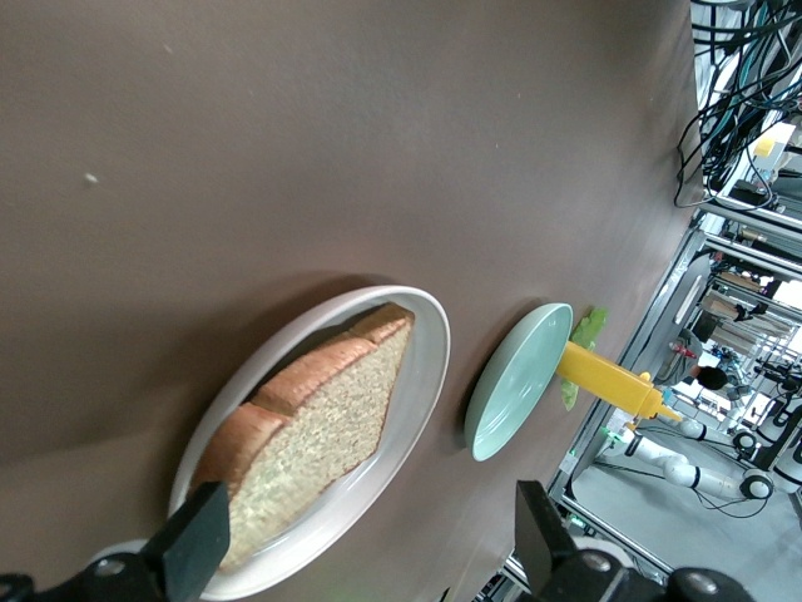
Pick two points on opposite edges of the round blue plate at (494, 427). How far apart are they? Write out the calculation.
Physical span ≈ 18.8 cm
Edges: (472, 452), (557, 304)
Span in the image = sqrt((557 - 472)^2 + (452 - 304)^2) = 171 px
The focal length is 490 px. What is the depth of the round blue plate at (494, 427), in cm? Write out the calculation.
Distance = focal length * physical span / span in the image = 490 * 18.8 / 171 = 53.9 cm
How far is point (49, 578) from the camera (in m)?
0.197
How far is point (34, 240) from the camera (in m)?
0.138
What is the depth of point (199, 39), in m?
0.148
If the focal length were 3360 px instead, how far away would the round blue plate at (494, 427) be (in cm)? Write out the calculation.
Distance = focal length * physical span / span in the image = 3360 * 18.8 / 171 = 369.4 cm
